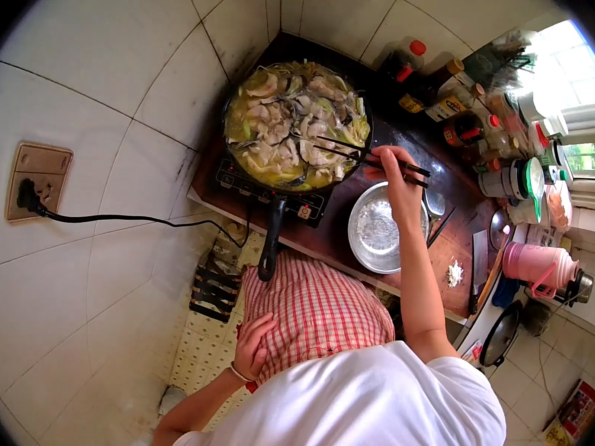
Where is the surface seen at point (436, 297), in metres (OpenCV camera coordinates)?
(0.234, 0.122, 0.318)

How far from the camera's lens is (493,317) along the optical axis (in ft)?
2.217

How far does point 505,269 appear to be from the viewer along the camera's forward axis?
63.0cm

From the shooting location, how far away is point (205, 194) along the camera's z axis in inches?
22.89

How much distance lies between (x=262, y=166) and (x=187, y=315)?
1.312 metres

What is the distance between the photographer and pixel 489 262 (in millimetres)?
649

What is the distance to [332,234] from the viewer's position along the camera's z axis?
60.2 centimetres

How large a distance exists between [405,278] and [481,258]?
1.880 ft

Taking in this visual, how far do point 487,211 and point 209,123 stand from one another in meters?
0.952

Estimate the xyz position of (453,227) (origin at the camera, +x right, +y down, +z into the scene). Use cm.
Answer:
(51.0, 0.7, 62.1)

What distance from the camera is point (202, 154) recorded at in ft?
1.858

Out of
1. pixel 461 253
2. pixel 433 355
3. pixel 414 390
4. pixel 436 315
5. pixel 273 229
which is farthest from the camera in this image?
pixel 461 253

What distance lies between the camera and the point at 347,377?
8.14 inches

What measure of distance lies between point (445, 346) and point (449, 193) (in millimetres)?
523

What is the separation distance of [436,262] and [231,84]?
801 millimetres

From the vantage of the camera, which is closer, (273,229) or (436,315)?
(436,315)

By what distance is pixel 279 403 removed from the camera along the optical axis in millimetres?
188

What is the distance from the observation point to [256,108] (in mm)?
428

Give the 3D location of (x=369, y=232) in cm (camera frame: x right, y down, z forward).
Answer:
(19.8, 2.5, 60.7)

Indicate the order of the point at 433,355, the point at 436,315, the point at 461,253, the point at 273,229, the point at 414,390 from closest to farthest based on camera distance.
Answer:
1. the point at 414,390
2. the point at 433,355
3. the point at 436,315
4. the point at 273,229
5. the point at 461,253

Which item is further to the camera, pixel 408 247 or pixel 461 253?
pixel 461 253

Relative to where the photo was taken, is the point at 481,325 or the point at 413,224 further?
the point at 481,325

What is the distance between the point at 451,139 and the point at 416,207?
1.479ft
